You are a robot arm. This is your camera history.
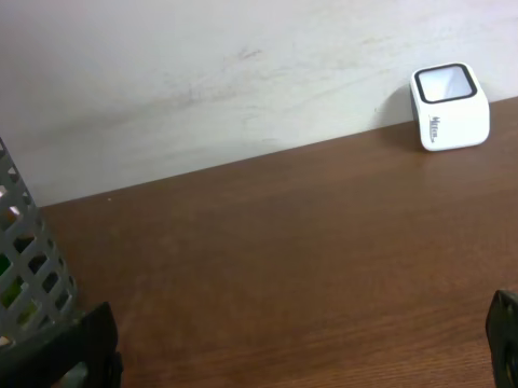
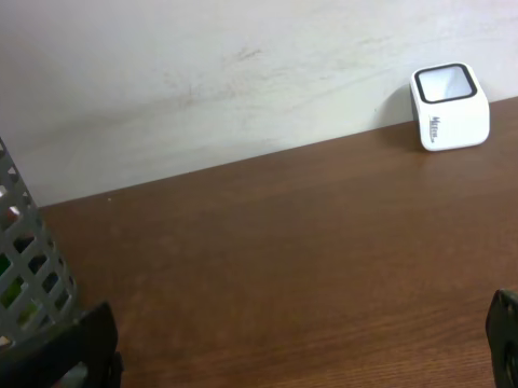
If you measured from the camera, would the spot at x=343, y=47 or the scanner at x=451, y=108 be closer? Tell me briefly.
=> The scanner at x=451, y=108.
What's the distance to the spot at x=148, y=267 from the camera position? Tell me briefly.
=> Roughly 0.437 metres from the viewpoint.
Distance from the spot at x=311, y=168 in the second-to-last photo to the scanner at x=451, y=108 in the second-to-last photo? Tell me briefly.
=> Looks like 0.213 metres.
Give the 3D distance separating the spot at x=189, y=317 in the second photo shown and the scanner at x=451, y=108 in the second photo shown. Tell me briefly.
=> Best guess: 0.411 metres.
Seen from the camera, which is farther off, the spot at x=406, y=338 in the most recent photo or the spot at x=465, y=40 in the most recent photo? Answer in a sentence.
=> The spot at x=465, y=40 in the most recent photo lies farther out.
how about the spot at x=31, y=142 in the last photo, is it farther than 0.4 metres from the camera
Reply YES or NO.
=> YES
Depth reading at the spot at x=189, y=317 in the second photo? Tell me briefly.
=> Around 0.344 metres.
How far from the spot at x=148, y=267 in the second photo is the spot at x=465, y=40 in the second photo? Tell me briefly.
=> Straight line: 0.568 metres.
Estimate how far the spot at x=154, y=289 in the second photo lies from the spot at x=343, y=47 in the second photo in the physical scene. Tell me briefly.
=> Looks like 0.437 metres.
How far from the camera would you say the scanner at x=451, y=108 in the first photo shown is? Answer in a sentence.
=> Its depth is about 0.444 metres.
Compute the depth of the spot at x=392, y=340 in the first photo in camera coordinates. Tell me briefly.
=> About 0.258 metres.
